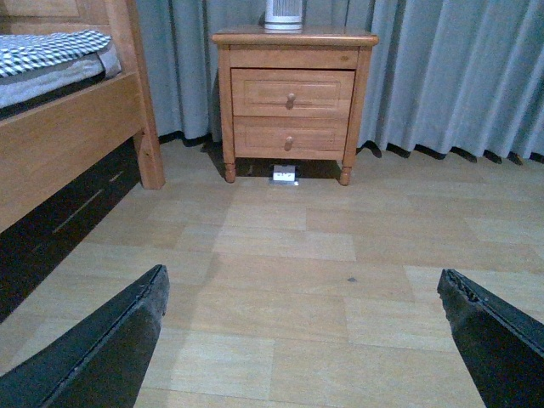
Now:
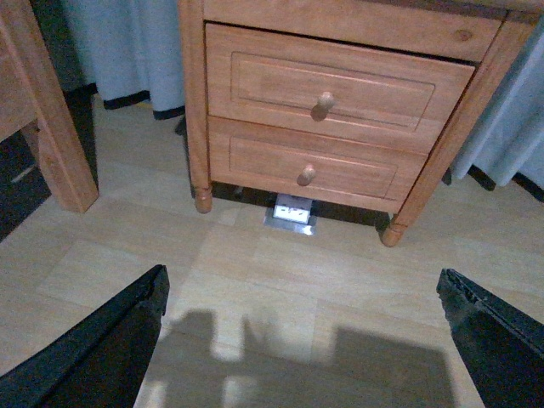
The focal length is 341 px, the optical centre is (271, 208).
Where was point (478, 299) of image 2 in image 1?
on the gripper
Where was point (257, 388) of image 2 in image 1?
out of view
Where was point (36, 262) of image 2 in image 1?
hidden
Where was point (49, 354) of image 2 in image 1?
on the gripper
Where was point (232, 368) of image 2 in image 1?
out of view
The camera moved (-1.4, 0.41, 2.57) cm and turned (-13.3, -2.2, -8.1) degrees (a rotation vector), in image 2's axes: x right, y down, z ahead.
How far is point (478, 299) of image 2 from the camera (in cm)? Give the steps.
In image 1: it moves with the camera, so can't triangulate
Depth by eye ≈ 8.5 cm
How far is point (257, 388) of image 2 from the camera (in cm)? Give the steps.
In image 1: out of view, so can't triangulate
Depth by eye ≈ 53.4 cm
